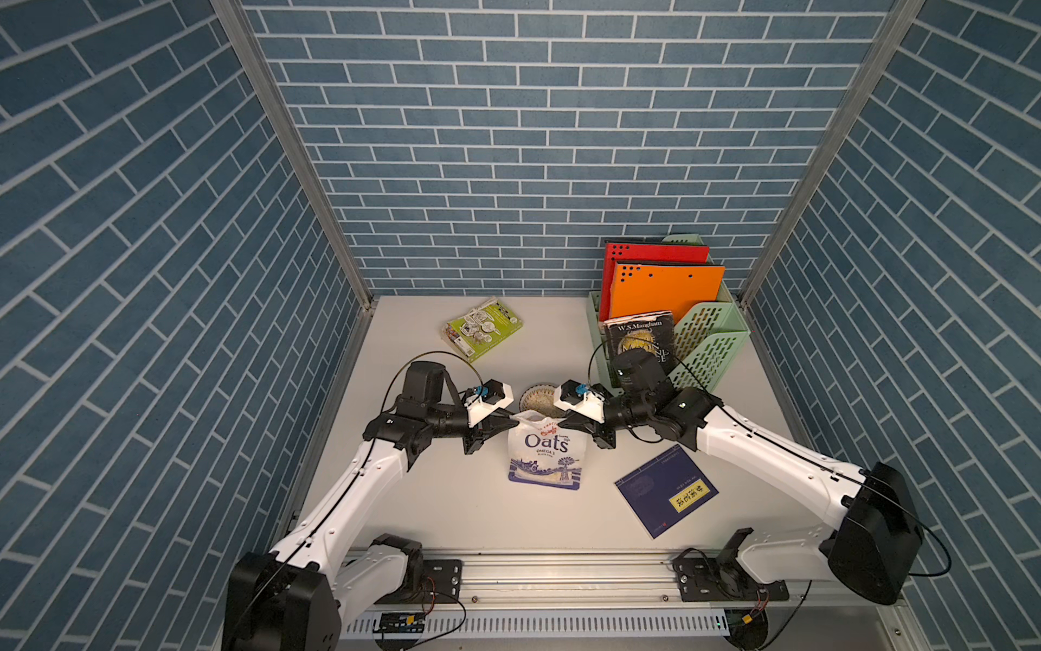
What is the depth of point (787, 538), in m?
0.566
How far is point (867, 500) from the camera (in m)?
0.474
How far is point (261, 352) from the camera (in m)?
0.797
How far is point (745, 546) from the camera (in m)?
0.643
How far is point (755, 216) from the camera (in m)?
1.059
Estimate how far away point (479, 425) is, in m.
0.680
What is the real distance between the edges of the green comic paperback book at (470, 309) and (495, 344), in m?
0.132
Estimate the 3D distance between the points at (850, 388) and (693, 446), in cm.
53.2
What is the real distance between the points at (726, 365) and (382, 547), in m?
0.758
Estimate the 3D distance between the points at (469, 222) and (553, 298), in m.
0.353
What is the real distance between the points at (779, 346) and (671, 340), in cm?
43.3
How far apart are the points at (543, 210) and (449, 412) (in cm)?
60.0
